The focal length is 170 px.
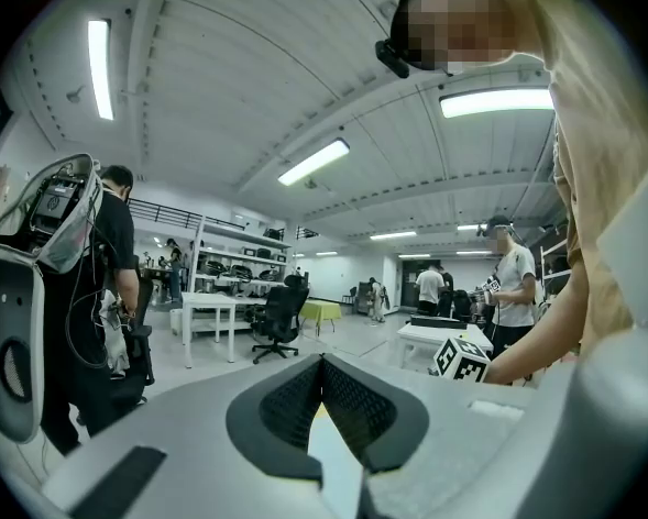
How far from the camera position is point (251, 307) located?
3.422 metres

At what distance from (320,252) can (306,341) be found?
140.67 inches

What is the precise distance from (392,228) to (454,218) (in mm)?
1830

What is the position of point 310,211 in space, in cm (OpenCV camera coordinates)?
(-35.8, -131.1, 443.0)

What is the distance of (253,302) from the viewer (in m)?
2.894

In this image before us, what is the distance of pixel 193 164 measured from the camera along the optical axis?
2418 mm

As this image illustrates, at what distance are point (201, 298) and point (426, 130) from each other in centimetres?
354.6

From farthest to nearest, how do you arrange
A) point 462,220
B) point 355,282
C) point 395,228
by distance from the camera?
point 355,282, point 395,228, point 462,220

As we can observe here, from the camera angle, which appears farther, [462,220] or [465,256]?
[465,256]

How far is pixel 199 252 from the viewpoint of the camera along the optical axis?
2.448m

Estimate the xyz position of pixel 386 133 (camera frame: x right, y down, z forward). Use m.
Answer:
(0.804, -1.632, 1.786)

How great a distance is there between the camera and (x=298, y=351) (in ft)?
8.285

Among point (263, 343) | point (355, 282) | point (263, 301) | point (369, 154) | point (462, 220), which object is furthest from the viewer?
point (355, 282)

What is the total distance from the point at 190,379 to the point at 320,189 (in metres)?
3.688

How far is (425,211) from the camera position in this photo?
3.644 meters

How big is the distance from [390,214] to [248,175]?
3.427m

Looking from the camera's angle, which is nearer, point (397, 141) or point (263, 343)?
point (397, 141)

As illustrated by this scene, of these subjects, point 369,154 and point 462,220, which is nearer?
point 369,154

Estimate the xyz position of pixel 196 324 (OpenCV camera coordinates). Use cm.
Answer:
(-225.1, 113.4, 235.6)

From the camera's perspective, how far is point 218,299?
1903 mm

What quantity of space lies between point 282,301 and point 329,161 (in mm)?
1864

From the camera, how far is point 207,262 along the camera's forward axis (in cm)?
247.5

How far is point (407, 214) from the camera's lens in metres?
3.951
